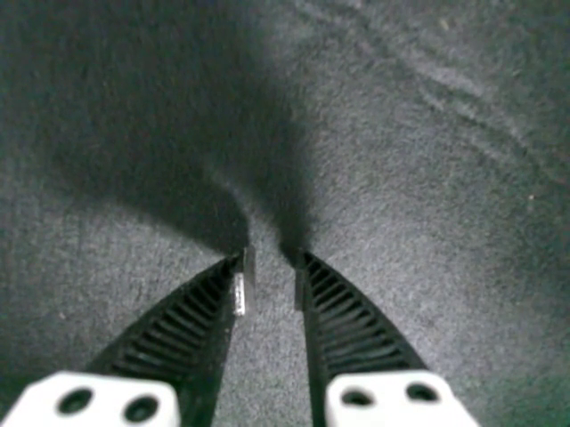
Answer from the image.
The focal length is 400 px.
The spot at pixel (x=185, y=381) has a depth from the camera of 79 millimeters.
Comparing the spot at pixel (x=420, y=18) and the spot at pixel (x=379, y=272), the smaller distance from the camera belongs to the spot at pixel (x=420, y=18).
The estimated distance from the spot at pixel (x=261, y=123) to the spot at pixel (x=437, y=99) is 49 millimeters.
